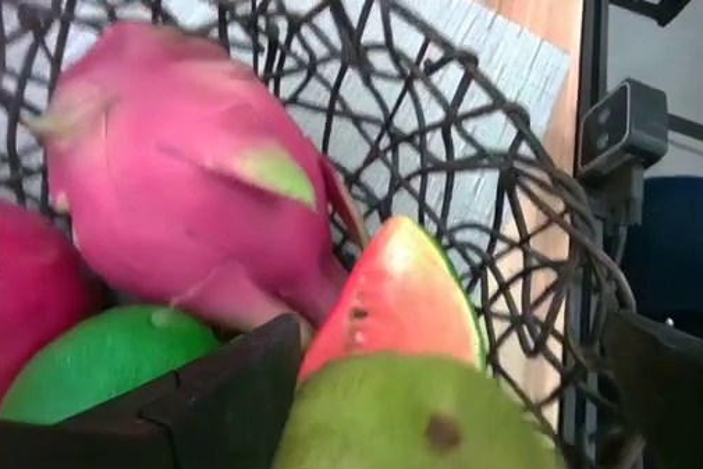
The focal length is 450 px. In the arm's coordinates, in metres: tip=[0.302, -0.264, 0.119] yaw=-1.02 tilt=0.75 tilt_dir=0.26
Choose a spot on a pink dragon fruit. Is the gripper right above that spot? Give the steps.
Pink dragon fruit: at (185, 166)
Where the gripper would land: (368, 379)
Error right in the image ≈ -0.072 m
Error up in the image ≈ 0.049 m
Image right, in the arm's axes = (cos(yaw), sin(yaw)) = (cos(-1.02), sin(-1.02)) = (0.523, -0.852)
Image up, in the arm's axes = (-sin(yaw), cos(yaw)) = (0.852, 0.523)
Move = error right × image right + error up × image up = -0.072 × (0.523, -0.852) + 0.049 × (0.852, 0.523) = (0.004, 0.087) m
Target = tip + move = (0.302, -0.264) + (0.004, 0.087) = (0.306, -0.177) m
Distance to move = √(0.004² + 0.087²) = 0.087 m
Lined up (within 0.02 m)? 0.087 ≥ 0.02, so no
